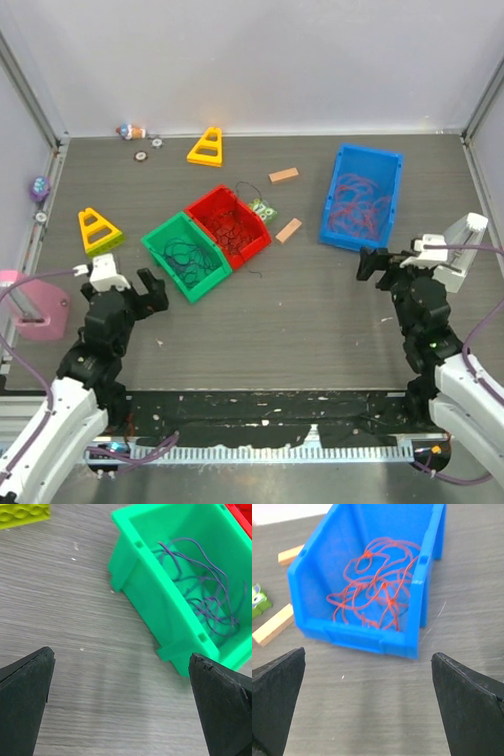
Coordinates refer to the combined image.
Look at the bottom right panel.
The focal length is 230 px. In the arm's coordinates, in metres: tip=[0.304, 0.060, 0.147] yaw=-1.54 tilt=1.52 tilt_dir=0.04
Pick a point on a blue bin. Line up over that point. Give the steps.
Blue bin: at (357, 637)
Going straight down, the gripper lands at: (393, 715)
Gap right in the image ≈ -0.031 m
Gap up in the image ≈ 0.074 m
Image right, in the arm's axes = (cos(yaw), sin(yaw)) = (cos(-1.54), sin(-1.54)) = (0.031, -1.000)
Image up, in the arm's axes = (-sin(yaw), cos(yaw)) = (1.000, 0.031)
Move = gap right × image right + gap up × image up = -0.031 × (0.031, -1.000) + 0.074 × (1.000, 0.031) = (0.073, 0.033) m
Target = tip + move = (0.304, 0.060) + (0.073, 0.033) = (0.377, 0.093) m
Distance to move = √(0.073² + 0.033²) = 0.080 m
Lined up before moving (within 0.02 m)? 0.080 ≥ 0.02, so no
